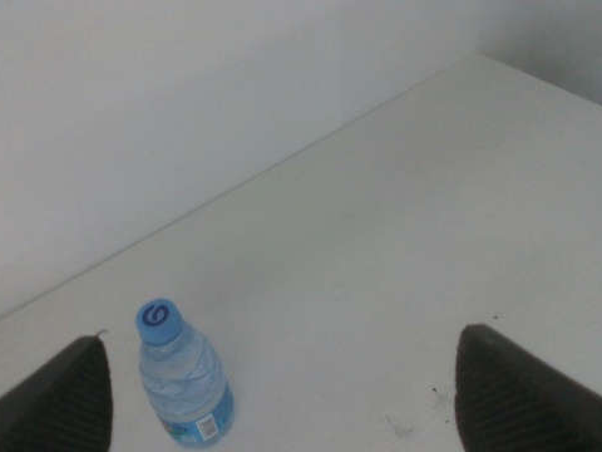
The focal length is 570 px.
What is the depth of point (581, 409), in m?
0.08
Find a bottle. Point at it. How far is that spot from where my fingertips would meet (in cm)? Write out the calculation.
Where the fingertips would meet: pixel (288, 365), depth ~ 11.9 cm
Bottle: pixel (187, 389), depth ~ 43.8 cm
Forward = object depth - fingertip depth = 43.8 - 11.9 = 31.9 cm
Right of the fingertips ~ -6.8 cm
Down from the fingertips ~ 9.5 cm
Distance = sqrt(forward**2 + right**2 + down**2) = sqrt(31.9**2 + (-6.8)**2 + 9.5**2) = 34.0 cm
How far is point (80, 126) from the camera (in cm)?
57.0
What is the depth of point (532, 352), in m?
0.52
